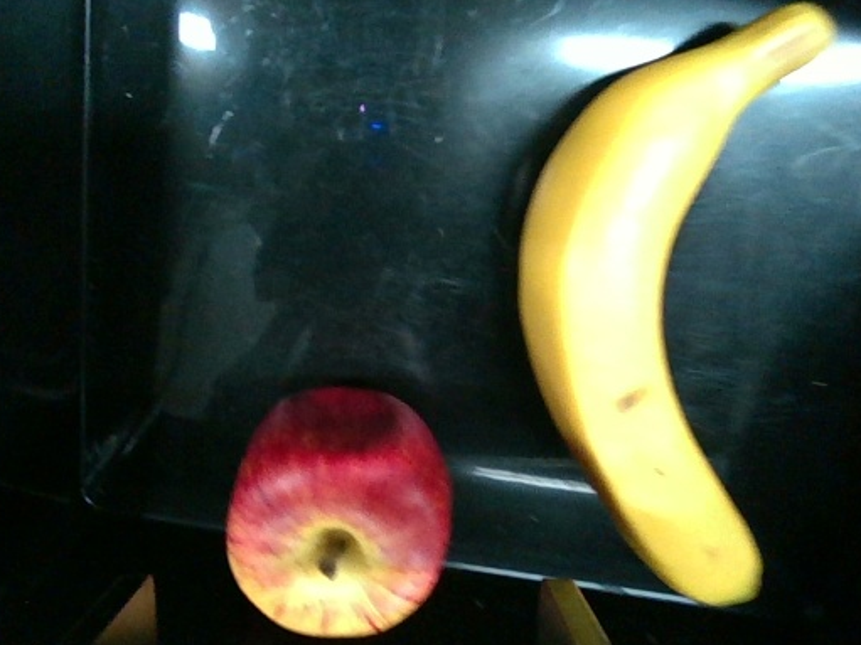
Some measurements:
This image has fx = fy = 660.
Someone wants to drag the apple at (337,509) to the banana at (619,292). Do they drag it right or left in the picture?
Right.
When the banana at (619,292) is moved to the apple at (337,509), is the motion up or down in the image?
Down.
Does 10 millimetres of forward motion overshoot the banana at (619,292), in terms of where the gripper's fingertips end up? (Y/N)
N.
